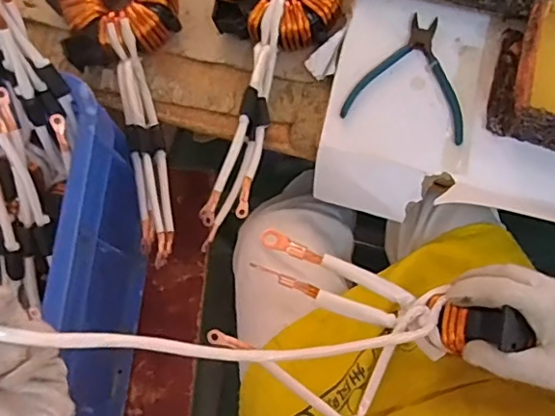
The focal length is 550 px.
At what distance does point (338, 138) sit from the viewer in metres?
0.566

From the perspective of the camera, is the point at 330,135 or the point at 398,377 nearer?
the point at 398,377

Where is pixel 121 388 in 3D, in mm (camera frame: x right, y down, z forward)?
(-177, 208, 647)

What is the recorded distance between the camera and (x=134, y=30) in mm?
609

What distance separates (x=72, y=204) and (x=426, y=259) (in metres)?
0.346

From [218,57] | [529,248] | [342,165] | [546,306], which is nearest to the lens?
[546,306]

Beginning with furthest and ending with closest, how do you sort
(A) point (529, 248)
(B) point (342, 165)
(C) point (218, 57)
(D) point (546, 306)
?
(A) point (529, 248) → (C) point (218, 57) → (B) point (342, 165) → (D) point (546, 306)

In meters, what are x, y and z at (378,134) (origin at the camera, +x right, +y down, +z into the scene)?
(0.105, -0.077, 0.565)

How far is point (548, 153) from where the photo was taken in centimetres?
53.7

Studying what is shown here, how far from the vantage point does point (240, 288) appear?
59.6cm

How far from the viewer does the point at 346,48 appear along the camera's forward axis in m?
0.594

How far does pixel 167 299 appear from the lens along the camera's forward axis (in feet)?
2.206

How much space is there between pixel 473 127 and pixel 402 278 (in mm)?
174

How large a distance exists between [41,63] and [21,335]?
0.290m

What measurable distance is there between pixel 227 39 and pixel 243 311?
1.023ft

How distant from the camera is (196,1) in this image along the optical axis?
0.667 metres

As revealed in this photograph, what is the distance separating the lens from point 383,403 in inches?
20.32

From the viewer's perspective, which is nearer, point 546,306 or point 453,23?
point 546,306

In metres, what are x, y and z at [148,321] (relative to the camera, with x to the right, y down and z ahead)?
(-0.150, 0.134, 0.665)

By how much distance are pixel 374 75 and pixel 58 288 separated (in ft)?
1.213

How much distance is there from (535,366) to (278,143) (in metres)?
0.349

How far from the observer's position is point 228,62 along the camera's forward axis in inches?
25.45

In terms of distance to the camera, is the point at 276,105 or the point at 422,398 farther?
the point at 276,105
